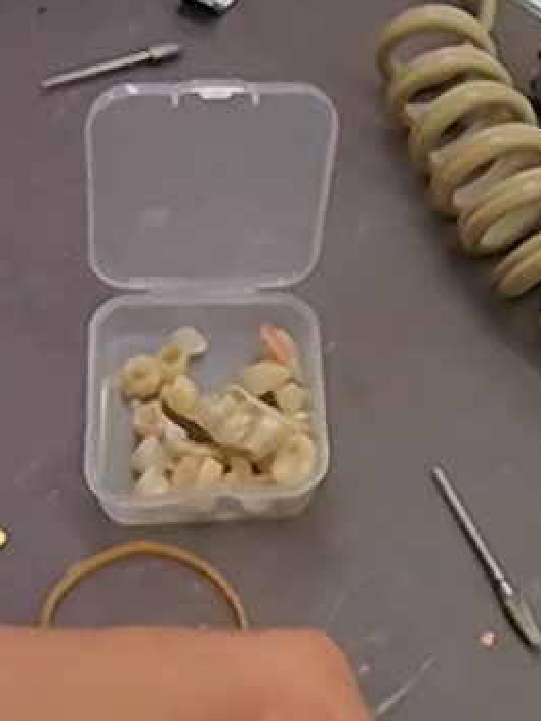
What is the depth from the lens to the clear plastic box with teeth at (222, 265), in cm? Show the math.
Opposite edges: (211, 79), (211, 521)
Real span parallel to the image plane ≈ 10.1 cm
Apparent span = 521 - 79 = 442 px
Focal length ≈ 1140 px
Distance = focal length * real span / apparent span = 1140 * 10.1 / 442 = 26.0 cm
